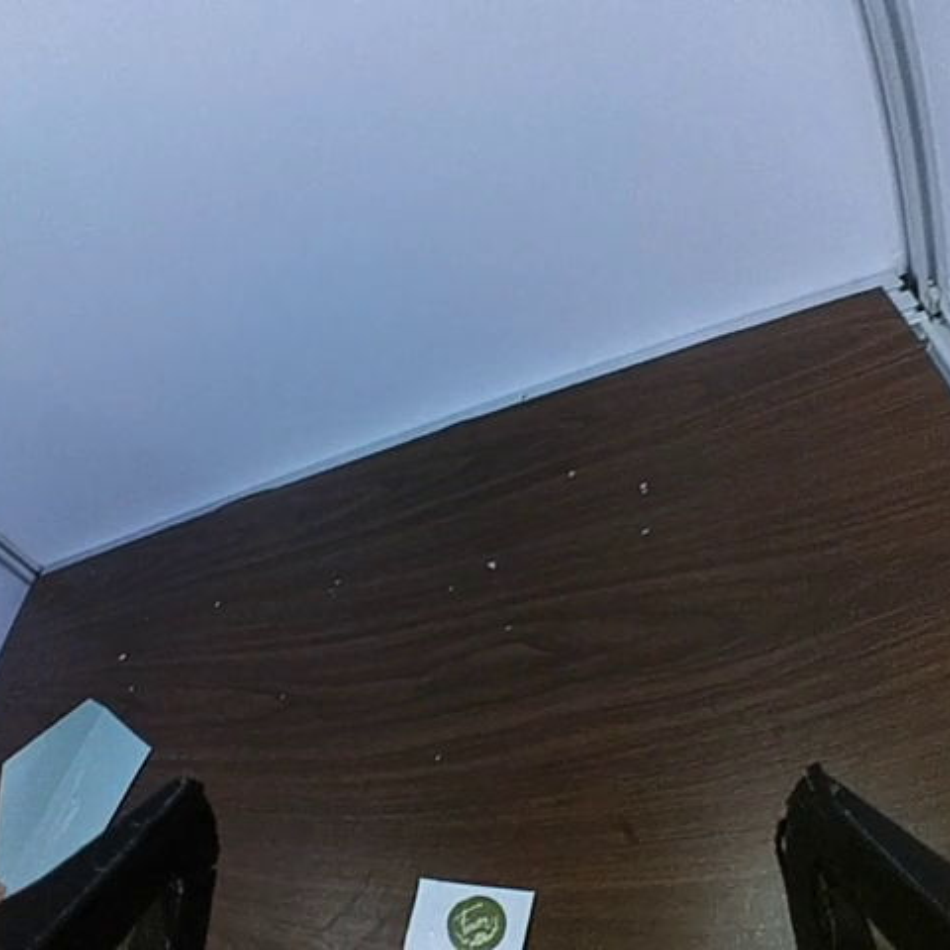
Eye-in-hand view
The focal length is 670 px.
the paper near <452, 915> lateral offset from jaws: left: 0.022 meters
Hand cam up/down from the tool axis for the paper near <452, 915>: down
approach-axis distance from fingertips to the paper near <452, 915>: 0.114 meters
